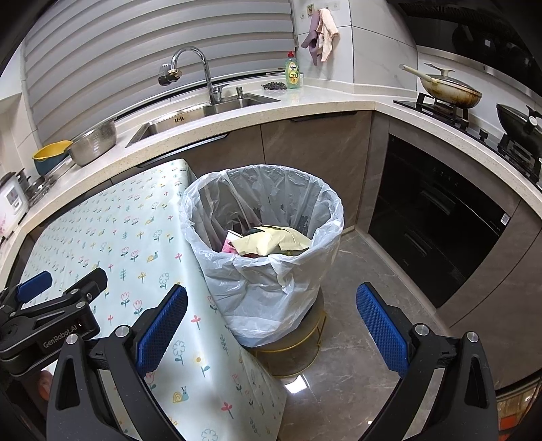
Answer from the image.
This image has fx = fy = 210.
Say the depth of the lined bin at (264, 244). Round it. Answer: I'd say 35 cm.
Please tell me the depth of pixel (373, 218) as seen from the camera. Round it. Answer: Pixel (373, 218) sits about 103 cm away.
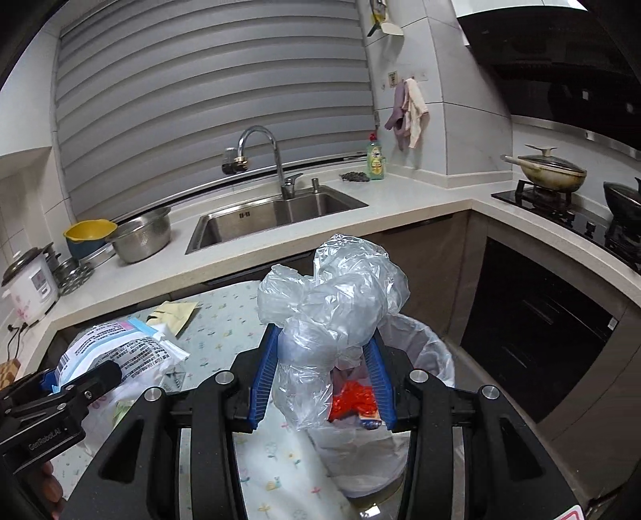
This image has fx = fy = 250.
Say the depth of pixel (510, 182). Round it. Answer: I'd say 97 cm.
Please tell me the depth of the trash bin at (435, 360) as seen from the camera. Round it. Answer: The trash bin at (435, 360) sits about 35 cm away.
